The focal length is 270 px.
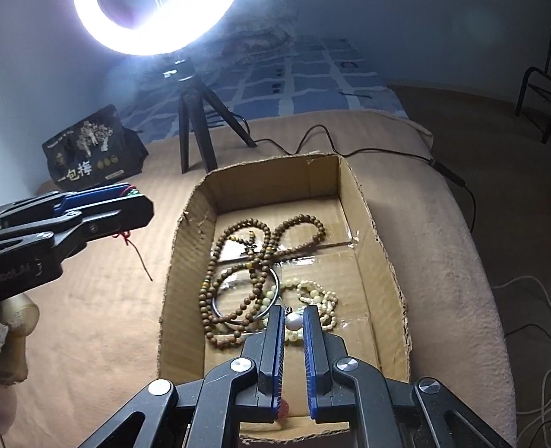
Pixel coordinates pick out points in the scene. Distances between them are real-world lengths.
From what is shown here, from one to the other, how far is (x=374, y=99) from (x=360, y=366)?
0.598m

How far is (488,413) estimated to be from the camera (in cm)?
12.9

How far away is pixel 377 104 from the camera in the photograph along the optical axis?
0.511m

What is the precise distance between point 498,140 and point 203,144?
1.284 meters

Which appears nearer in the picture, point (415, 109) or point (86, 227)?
point (86, 227)

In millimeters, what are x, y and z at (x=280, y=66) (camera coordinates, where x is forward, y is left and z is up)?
(818, -9, 555)

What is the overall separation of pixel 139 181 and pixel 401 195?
444 millimetres

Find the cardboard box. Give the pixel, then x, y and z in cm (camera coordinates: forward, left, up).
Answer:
(359, 199), at (23.6, -7.7, 2.3)

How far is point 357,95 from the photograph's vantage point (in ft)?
1.820

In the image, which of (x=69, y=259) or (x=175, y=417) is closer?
(x=175, y=417)

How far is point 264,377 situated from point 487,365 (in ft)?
0.758

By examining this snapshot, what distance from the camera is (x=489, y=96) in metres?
1.177

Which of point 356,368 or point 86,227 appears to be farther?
point 86,227

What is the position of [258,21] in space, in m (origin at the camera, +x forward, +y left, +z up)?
(0.785, 0.080, 0.764)

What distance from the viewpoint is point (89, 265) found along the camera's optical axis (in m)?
0.334

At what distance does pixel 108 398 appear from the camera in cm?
19.8

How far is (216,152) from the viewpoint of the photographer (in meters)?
0.454

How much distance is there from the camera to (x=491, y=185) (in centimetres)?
71.0

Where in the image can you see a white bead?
(293, 322)
